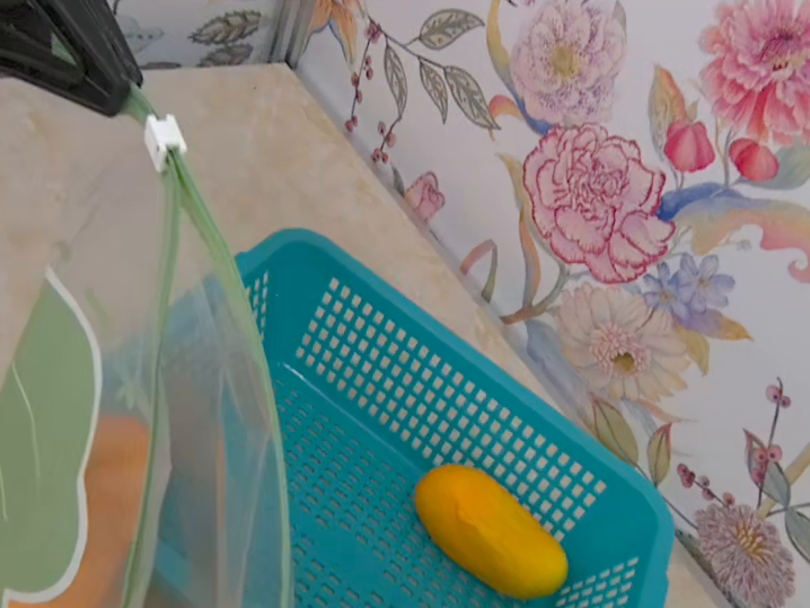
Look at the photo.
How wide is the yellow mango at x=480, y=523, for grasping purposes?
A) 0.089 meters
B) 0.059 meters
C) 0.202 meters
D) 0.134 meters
B
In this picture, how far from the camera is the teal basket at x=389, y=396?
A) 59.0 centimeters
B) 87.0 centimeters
A
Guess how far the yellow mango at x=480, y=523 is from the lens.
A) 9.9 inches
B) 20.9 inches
B
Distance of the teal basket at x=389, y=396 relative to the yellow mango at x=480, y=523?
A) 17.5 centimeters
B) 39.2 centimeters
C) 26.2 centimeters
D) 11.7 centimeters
D
